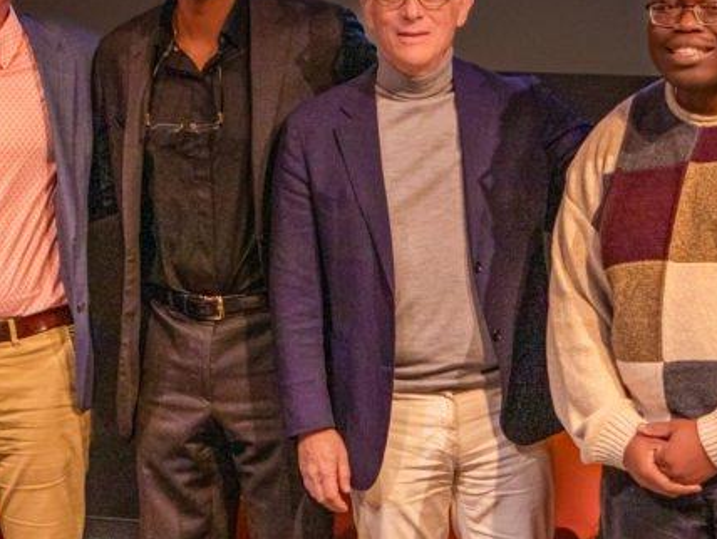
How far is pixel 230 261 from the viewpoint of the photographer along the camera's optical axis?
4370 millimetres

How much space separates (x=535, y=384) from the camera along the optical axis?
4.13m

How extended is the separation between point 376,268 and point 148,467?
2.29 ft

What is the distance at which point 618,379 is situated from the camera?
3941 mm

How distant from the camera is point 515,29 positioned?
19.3ft

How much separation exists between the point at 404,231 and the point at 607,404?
1.85 ft

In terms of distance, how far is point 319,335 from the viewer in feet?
13.9

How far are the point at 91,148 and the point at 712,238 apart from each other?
140cm

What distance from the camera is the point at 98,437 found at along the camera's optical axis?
652cm

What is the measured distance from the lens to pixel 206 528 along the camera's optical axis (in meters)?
4.49

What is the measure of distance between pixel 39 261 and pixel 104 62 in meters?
0.44

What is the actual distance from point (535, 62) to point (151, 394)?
74.3 inches

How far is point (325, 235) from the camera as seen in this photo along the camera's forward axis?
166 inches

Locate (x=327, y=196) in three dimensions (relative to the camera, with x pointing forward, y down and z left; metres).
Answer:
(4.19, -0.14, 0.06)

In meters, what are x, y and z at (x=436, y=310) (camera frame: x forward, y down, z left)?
(4.16, 0.08, -0.15)

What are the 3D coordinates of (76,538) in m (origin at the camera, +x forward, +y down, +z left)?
(4.59, 0.57, 0.60)

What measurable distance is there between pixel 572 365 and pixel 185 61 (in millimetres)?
1069

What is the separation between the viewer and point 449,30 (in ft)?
13.7
